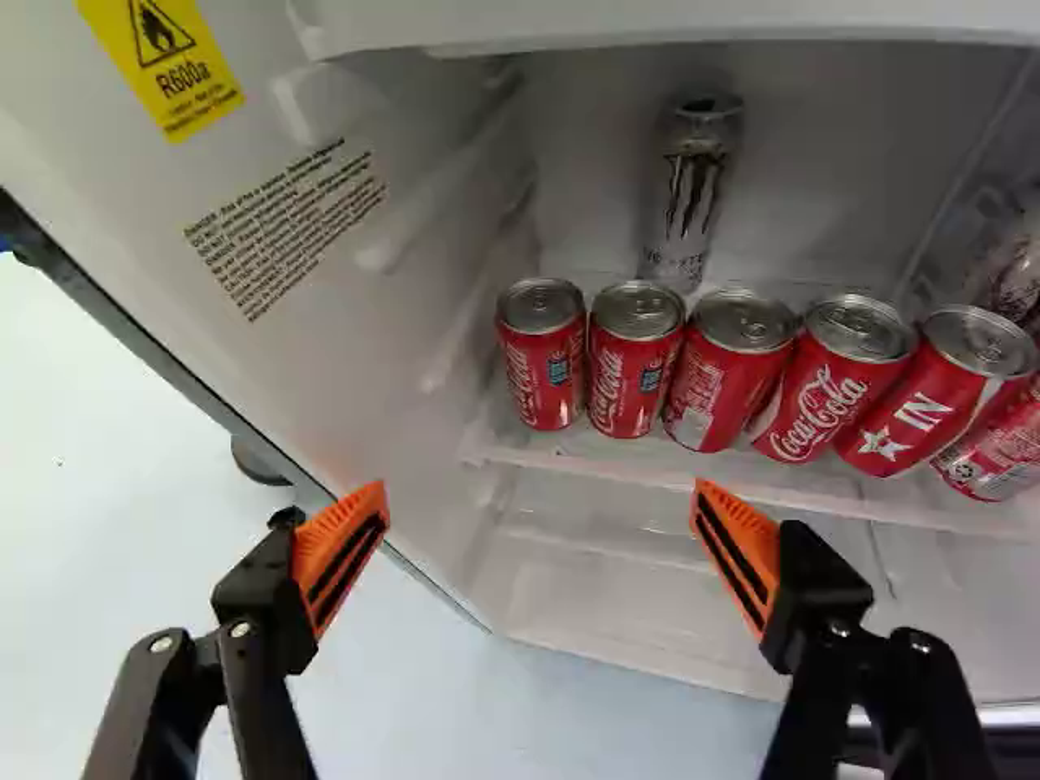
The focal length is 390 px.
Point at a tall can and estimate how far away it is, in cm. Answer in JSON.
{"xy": [540, 316], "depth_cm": 23.3}
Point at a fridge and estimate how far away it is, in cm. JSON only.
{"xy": [298, 234], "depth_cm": 13.6}
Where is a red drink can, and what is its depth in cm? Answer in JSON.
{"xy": [972, 364], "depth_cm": 18.5}
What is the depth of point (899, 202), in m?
0.333
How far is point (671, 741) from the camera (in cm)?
47.2
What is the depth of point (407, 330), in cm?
21.1
